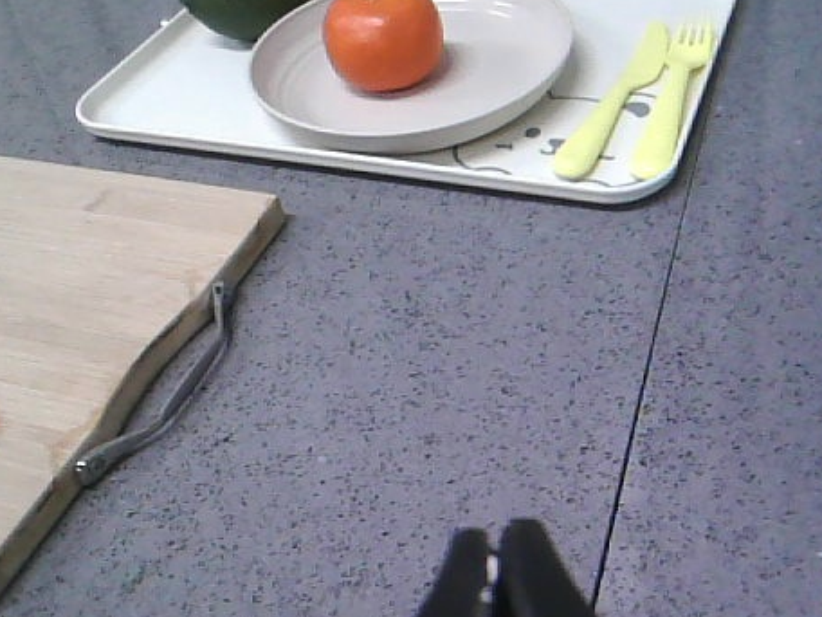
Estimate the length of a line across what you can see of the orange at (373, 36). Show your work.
Actual size ≈ 6.9 cm
Endpoints: (326, 52), (438, 15)
Size in the image = sqrt((438 - 326)^2 + (52 - 15)^2) = 118 px
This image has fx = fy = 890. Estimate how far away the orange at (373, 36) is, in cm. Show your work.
Depth = focal length * actual size / size in the image = 890 * 6.9 / 118 = 52.0 cm
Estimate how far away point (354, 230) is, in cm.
46.8
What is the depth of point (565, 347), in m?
0.395
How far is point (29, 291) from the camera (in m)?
0.433
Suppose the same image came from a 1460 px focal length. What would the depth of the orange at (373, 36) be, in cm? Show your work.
Depth = focal length * actual size / size in the image = 1460 * 6.9 / 118 = 85.4 cm
